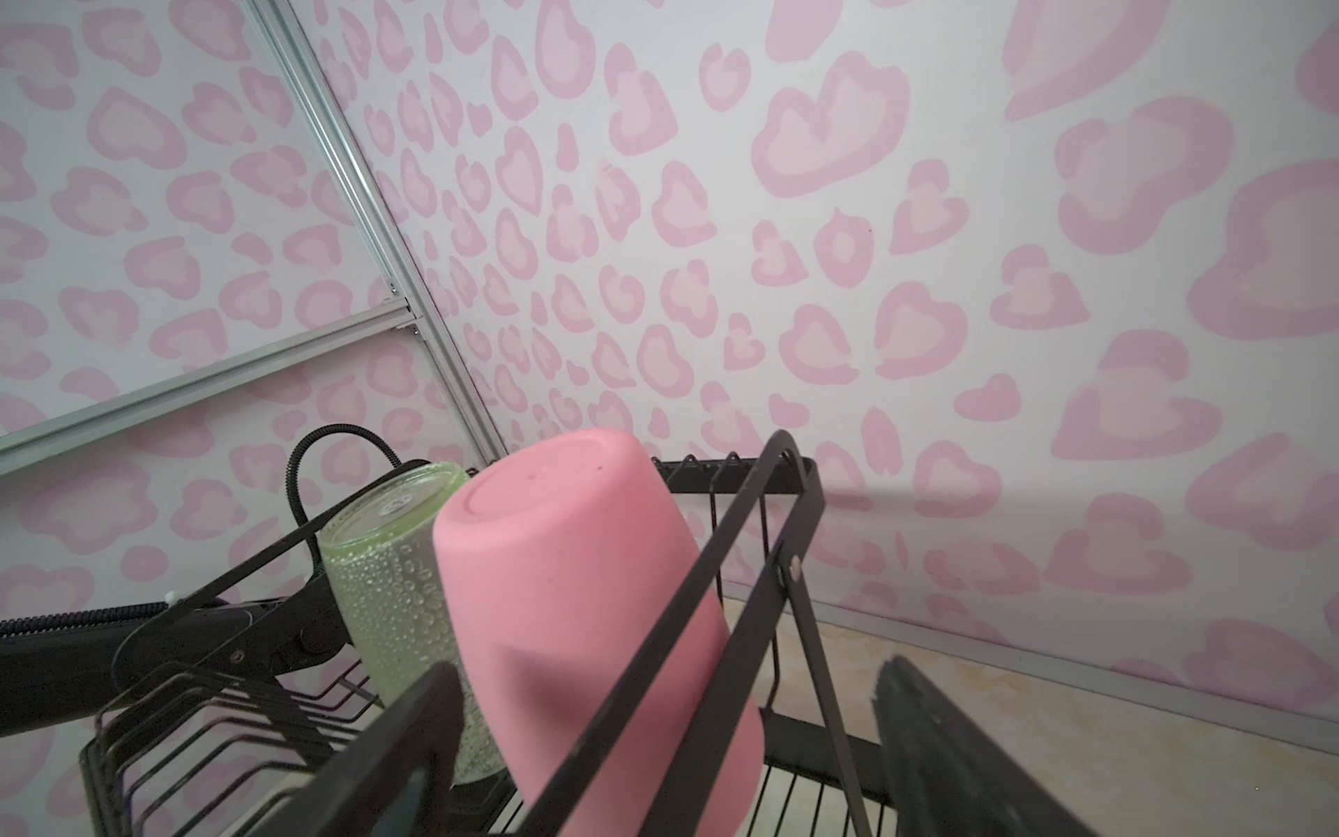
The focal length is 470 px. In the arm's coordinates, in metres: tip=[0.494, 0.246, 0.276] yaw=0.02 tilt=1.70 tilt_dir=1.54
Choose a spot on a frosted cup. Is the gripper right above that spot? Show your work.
Frosted cup: pixel (565, 545)
Spot straight below the gripper: (660, 689)
Offset right in the image ≈ -0.013 m
Offset up in the image ≈ 0.017 m
Image right, in the arm's axes = (cos(yaw), sin(yaw)) = (cos(0.02), sin(0.02)) = (1.000, 0.020)
Image up, in the arm's axes = (-sin(yaw), cos(yaw)) = (-0.020, 1.000)
Move = offset right × image right + offset up × image up = -0.013 × (1.000, 0.020) + 0.017 × (-0.020, 1.000) = (-0.013, 0.017) m
Target = tip + move = (0.494, 0.246) + (-0.013, 0.017) = (0.481, 0.263) m
Length of the move = √((-0.013)² + 0.017²) = 0.021 m
Lined up (within 0.02 m)? 0.021 ≥ 0.02, so no
